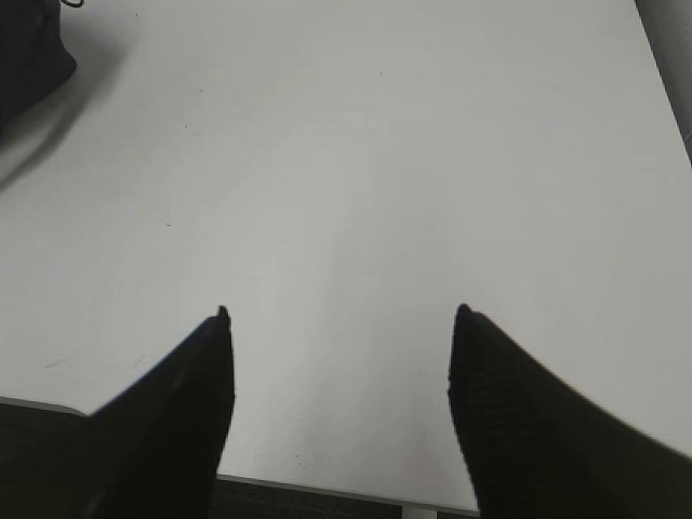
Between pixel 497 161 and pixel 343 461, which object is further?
pixel 497 161

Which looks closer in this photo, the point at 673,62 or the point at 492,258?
the point at 492,258

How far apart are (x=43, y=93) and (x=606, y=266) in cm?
47.4

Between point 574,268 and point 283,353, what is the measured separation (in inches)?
9.10

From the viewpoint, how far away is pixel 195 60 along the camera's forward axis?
50.2 cm

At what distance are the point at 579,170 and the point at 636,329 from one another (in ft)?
0.49

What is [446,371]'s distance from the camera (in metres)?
0.36

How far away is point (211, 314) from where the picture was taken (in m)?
0.37

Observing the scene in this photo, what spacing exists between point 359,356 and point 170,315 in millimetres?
133

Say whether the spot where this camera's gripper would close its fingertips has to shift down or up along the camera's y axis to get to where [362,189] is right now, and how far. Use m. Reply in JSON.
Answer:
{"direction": "up", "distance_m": 0.066}

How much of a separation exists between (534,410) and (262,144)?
40.1 centimetres

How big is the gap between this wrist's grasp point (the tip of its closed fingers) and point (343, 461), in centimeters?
23.1

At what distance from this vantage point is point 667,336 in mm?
388

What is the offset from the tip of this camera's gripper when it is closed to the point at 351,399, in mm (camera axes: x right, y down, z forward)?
(3, 79, 223)

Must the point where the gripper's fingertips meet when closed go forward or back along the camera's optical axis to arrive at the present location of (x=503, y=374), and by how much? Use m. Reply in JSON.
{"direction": "back", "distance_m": 0.030}

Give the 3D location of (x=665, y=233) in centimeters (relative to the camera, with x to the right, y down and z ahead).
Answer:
(26.0, -0.5, 43.8)

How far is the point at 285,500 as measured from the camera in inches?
12.36

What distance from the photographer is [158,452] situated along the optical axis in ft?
0.24

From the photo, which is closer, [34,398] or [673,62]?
[34,398]

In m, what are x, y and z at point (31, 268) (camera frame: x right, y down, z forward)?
(-0.222, 0.021, 0.375)

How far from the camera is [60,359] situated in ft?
1.13

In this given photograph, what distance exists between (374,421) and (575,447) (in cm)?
28.2

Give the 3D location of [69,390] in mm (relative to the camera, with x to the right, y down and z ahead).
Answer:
(-174, 95, 334)

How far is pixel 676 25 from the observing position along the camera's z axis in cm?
57.3

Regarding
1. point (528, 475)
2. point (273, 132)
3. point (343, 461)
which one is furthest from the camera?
point (273, 132)

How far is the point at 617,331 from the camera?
386mm

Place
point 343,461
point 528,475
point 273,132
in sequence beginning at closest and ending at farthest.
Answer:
point 528,475, point 343,461, point 273,132
